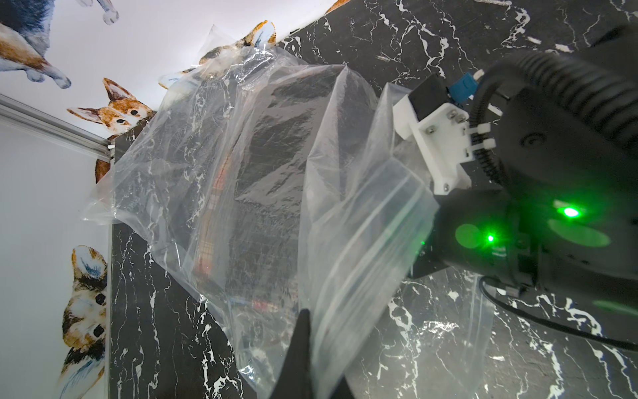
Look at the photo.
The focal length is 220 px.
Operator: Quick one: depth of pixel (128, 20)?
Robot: Close to 15.8 inches.
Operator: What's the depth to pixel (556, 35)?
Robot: Roughly 12.2 inches.
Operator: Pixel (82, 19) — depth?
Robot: Roughly 15.1 inches.
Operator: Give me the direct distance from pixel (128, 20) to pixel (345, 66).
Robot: Roughly 15.7 inches in a straight line.
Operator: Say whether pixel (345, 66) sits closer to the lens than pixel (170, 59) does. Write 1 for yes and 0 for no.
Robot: 1
